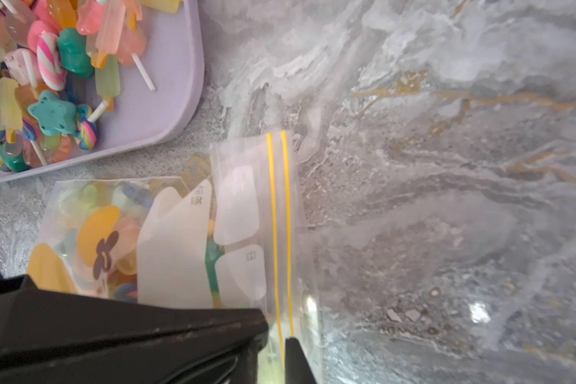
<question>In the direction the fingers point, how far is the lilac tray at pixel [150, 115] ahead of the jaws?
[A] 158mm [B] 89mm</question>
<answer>B</answer>
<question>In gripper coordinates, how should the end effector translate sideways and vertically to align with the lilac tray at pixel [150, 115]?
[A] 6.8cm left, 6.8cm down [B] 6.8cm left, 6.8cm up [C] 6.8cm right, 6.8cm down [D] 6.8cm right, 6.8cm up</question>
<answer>B</answer>
